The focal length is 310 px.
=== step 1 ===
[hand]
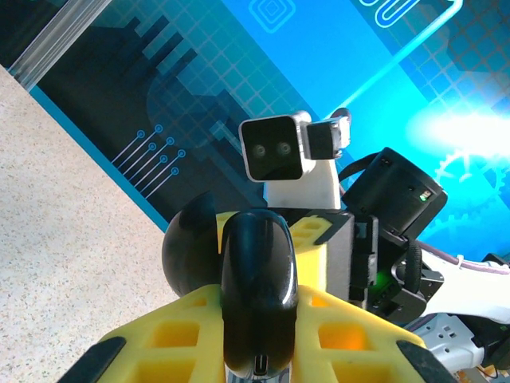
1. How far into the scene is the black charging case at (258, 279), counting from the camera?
about 7.2 cm
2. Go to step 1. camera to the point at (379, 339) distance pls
about 6.2 cm
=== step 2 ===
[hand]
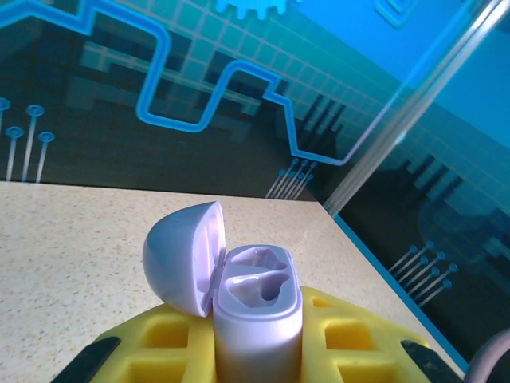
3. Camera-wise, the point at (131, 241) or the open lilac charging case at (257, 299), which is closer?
the open lilac charging case at (257, 299)
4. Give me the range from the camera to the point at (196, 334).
about 6.4 cm
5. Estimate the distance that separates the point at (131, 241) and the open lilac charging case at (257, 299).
about 46.4 cm
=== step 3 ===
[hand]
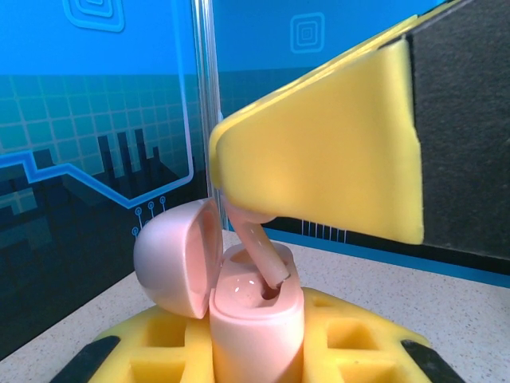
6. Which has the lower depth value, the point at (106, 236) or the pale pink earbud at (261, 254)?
the pale pink earbud at (261, 254)
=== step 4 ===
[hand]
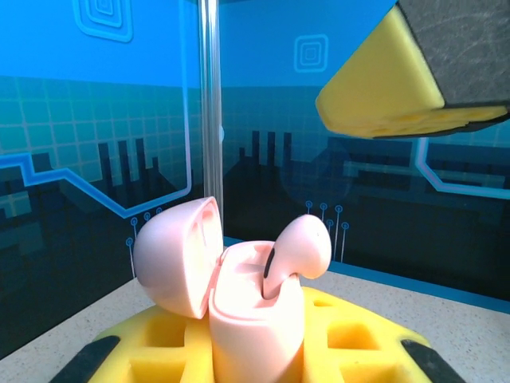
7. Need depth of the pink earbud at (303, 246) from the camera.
about 7.1 cm
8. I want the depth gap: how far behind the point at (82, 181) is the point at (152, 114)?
about 11.9 cm
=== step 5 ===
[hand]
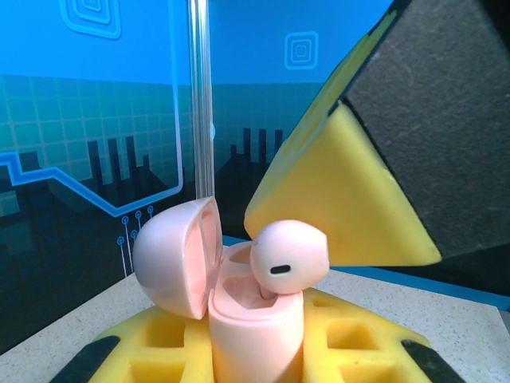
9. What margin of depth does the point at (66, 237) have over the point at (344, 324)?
about 46.9 cm
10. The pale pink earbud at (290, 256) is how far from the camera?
about 6.3 cm
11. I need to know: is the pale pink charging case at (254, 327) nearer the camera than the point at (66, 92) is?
yes
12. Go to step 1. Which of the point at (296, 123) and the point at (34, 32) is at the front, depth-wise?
the point at (296, 123)
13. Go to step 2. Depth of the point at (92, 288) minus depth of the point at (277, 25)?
about -10.9 cm
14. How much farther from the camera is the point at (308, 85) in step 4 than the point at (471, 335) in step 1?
29.1 cm
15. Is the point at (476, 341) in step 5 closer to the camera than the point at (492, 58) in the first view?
yes
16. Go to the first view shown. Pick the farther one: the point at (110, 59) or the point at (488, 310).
the point at (110, 59)
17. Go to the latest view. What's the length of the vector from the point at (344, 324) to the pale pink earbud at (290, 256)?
about 2.1 cm
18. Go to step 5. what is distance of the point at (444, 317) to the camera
about 54.4 cm
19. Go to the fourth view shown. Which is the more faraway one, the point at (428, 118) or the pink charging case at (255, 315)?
the point at (428, 118)
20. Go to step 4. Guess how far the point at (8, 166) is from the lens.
about 43.8 cm
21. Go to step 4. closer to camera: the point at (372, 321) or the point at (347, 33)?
the point at (372, 321)
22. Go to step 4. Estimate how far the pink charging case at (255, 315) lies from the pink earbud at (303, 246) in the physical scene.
about 2.0 cm
